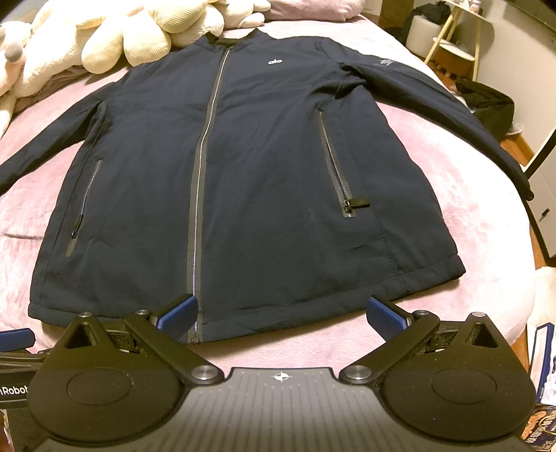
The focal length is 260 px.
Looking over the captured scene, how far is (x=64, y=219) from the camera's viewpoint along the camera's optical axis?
25.7cm

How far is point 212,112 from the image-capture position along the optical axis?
361 millimetres

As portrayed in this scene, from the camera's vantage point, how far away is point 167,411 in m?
0.04

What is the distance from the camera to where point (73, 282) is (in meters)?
0.22

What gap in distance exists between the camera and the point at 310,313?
0.743 ft

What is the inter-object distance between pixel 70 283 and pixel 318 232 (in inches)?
11.30

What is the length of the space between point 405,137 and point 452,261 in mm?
204

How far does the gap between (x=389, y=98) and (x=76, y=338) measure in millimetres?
492

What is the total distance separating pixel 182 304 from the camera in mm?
107

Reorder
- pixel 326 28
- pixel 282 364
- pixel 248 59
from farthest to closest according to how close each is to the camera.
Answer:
pixel 326 28 > pixel 248 59 > pixel 282 364

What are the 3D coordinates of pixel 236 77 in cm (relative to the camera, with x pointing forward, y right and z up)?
(42.0, -8.5, 29.9)

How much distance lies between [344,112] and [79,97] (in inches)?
28.78

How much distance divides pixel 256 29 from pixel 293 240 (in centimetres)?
63.5

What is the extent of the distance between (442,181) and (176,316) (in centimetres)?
34.8

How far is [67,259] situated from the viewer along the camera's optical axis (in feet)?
0.77

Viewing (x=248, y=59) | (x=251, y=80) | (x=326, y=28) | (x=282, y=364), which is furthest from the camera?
(x=326, y=28)

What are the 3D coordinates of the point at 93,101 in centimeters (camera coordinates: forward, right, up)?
(39.6, -41.1, 29.4)

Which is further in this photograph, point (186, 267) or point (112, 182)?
point (112, 182)

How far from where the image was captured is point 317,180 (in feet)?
0.88

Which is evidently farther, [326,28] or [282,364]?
[326,28]

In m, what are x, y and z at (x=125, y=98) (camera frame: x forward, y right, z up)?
(0.397, -0.312, 0.275)

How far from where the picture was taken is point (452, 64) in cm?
140.1

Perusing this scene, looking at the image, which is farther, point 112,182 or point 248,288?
point 112,182
